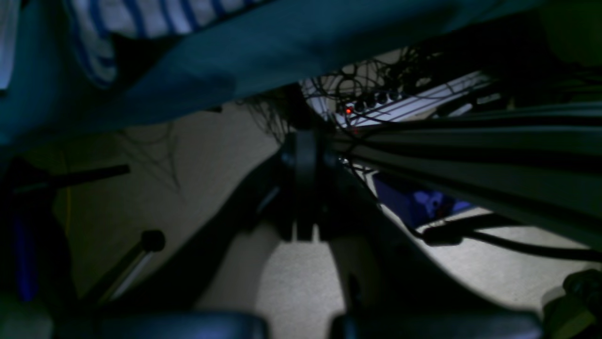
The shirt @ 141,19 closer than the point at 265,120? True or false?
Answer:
true
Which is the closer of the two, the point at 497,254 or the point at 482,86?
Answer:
point at 482,86
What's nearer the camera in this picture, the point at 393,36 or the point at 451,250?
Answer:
point at 393,36
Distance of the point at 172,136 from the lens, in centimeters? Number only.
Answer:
95.1
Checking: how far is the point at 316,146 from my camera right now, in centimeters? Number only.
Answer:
9.8
